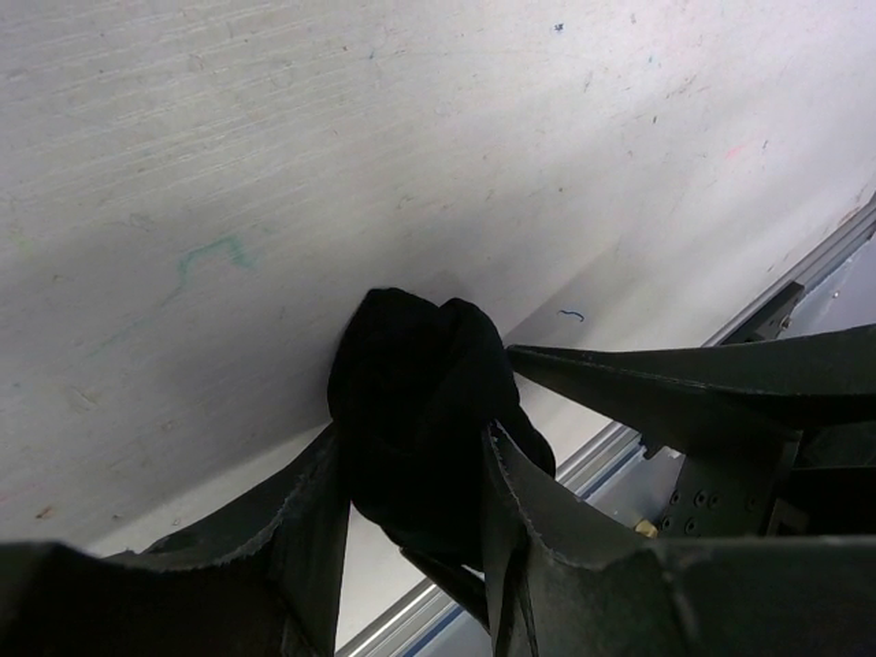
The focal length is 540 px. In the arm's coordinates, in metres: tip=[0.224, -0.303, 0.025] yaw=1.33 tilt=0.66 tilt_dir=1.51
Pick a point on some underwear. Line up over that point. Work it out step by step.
Underwear: at (418, 397)
Going straight down, the gripper lands at: (417, 420)
Offset right in the image ≈ 0.000 m
Offset up in the image ≈ 0.009 m
Image right, in the arm's axes = (cos(yaw), sin(yaw)) = (cos(1.33), sin(1.33)) = (0.238, 0.971)
Image up, in the arm's axes = (-sin(yaw), cos(yaw)) = (-0.971, 0.238)
Move = offset right × image right + offset up × image up = 0.000 × (0.238, 0.971) + 0.009 × (-0.971, 0.238) = (-0.009, 0.002) m
Target = tip + move = (0.224, -0.303) + (-0.009, 0.002) = (0.215, -0.301) m
Length of the move = √((-0.009)² + 0.002²) = 0.009 m
Lined up before the move (within 0.02 m)? 0.009 < 0.02, so yes
